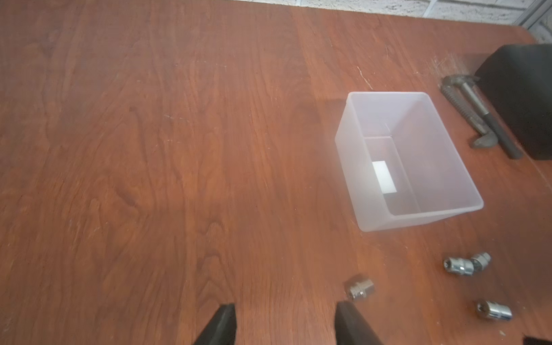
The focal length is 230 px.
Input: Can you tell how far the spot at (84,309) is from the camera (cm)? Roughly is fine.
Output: 21 centimeters
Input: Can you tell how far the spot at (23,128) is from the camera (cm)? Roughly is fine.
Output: 28 centimeters
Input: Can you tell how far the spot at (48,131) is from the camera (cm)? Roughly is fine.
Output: 28 centimeters
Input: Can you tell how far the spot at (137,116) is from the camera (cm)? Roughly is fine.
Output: 30 centimeters
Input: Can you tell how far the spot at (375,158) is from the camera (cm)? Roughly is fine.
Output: 31 centimeters
